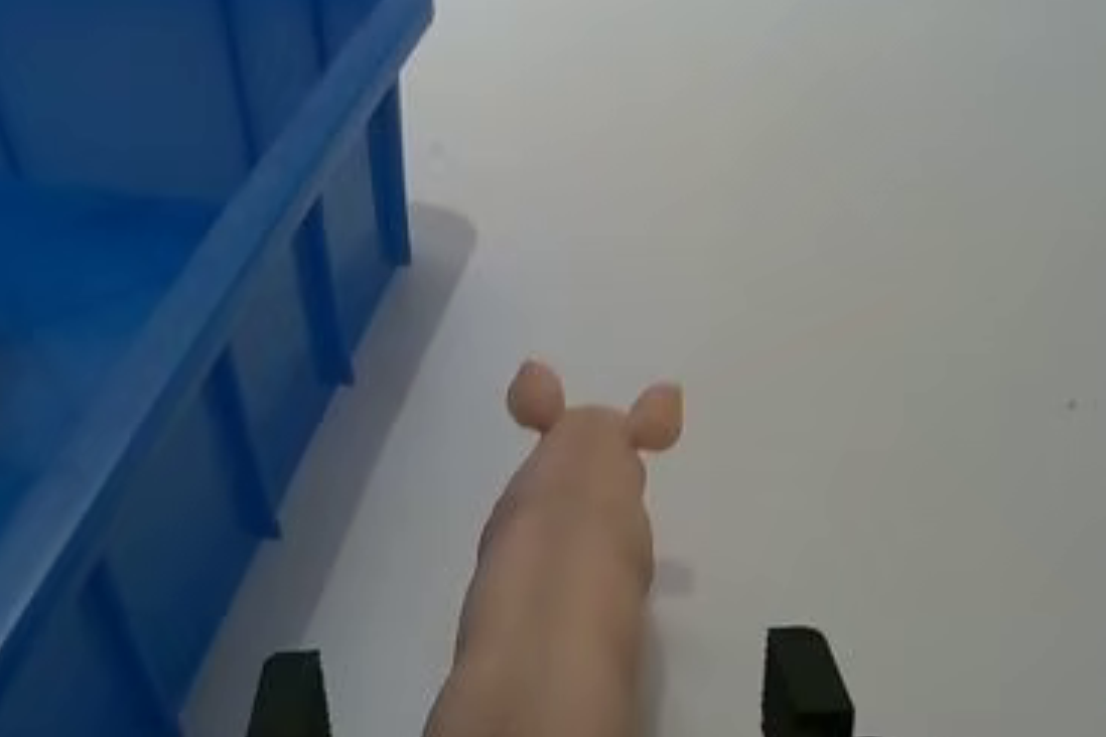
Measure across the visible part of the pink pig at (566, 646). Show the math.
Real span ~ 2.9 cm
Endpoints: (457, 636), (649, 655)
Span in the image = sqrt((649 - 457)**2 + (655 - 636)**2) = 193 px
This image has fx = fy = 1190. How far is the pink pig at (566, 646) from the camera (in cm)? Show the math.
Distance = focal length * real span / span in the image = 1190 * 2.9 / 193 = 17.9 cm
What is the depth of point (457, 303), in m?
0.306
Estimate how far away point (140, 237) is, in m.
0.324
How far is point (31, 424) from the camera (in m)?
0.273
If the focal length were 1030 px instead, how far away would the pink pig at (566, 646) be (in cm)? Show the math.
Distance = focal length * real span / span in the image = 1030 * 2.9 / 193 = 15.5 cm
